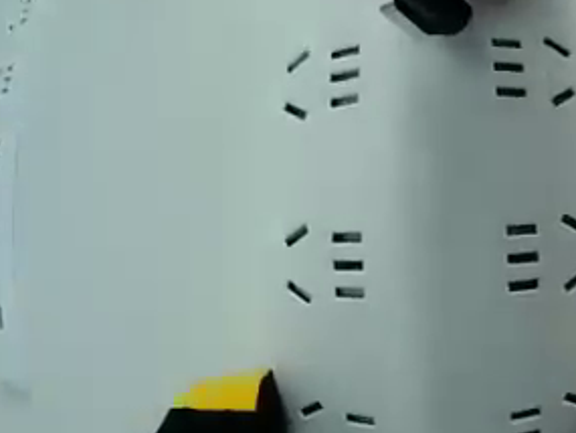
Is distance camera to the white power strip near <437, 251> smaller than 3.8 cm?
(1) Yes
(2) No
(2)
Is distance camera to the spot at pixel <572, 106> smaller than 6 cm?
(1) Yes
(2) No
(2)
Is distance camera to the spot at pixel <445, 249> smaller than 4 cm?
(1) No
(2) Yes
(1)
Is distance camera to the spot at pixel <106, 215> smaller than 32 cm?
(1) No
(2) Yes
(2)
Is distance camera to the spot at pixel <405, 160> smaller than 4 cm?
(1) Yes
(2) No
(2)
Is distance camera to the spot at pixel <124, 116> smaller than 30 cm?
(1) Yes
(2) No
(1)
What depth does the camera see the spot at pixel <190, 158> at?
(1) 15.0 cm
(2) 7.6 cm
(1)
